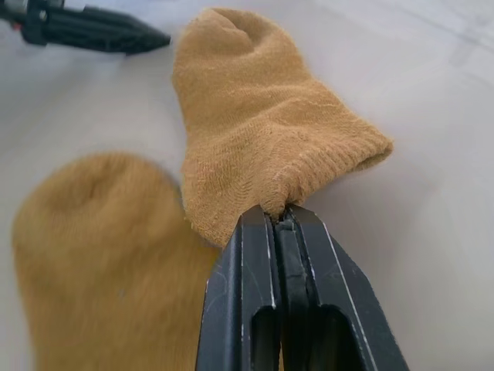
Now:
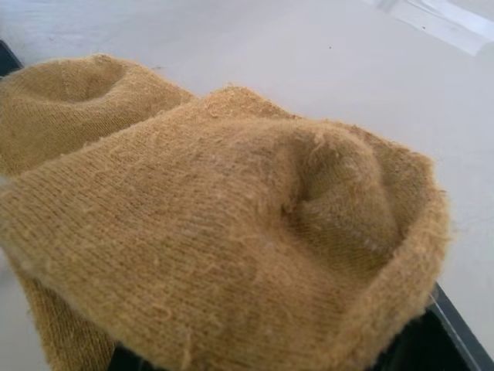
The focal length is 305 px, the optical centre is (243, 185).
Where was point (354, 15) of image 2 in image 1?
[415, 74]
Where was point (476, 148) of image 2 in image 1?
out of view
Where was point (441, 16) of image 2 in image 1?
out of view
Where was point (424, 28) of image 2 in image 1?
out of view
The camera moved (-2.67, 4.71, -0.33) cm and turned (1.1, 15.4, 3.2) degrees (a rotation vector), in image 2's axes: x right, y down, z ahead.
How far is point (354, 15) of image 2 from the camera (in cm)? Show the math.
Same point in image 1: (415, 74)
Lens distortion: small
Without the rotation = (415, 74) rotated by (-1.1, -15.4, -3.2) degrees = (313, 85)
Disparity in y = 85 - 15 = 70 px
Pixels from centre = 85 - 185 = -100 px
Depth = (focal length · move down - pixels from centre · move ahead) / disparity = (305 · 4.71 - (-100) · (-0.33)) / 70 = (1436.55 - 33) / 70 = 1403.55 / 70 = 20.1 cm
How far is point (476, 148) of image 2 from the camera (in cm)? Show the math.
Same point in image 1: out of view, so can't triangulate
Depth by eye ≈ 13.8 cm
